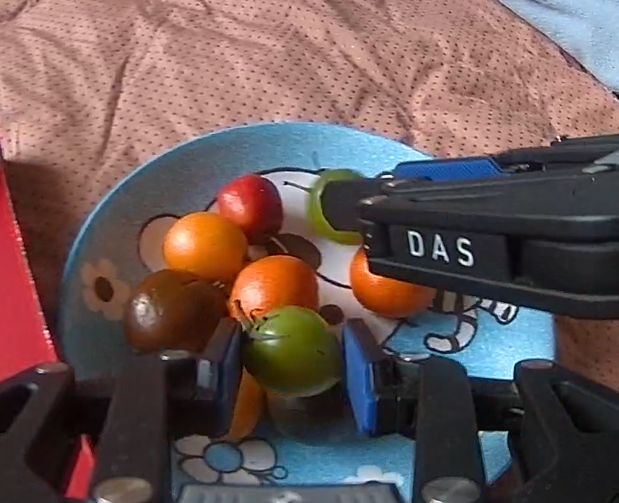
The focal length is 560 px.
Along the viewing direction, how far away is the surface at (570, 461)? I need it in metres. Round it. 0.07 metres
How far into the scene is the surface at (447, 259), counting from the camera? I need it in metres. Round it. 0.12 metres
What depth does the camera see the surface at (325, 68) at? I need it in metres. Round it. 0.34 metres
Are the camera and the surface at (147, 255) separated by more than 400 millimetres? no
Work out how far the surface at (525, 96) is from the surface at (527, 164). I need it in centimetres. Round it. 22 centimetres
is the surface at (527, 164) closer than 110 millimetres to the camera no
